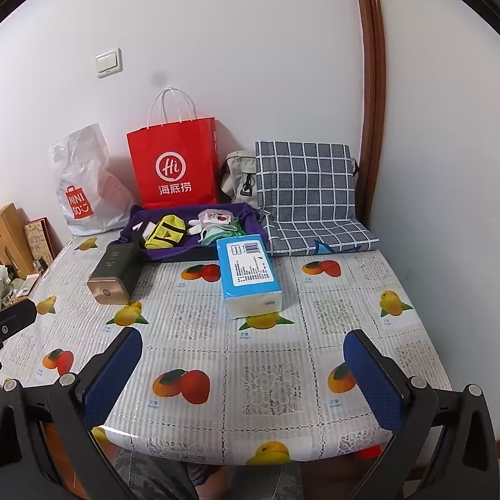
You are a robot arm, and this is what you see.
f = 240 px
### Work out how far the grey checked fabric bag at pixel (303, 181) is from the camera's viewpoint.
I'd estimate 567 millimetres.

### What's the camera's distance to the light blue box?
The camera is 356 millimetres from the light blue box.

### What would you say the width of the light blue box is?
Something like 87 millimetres.

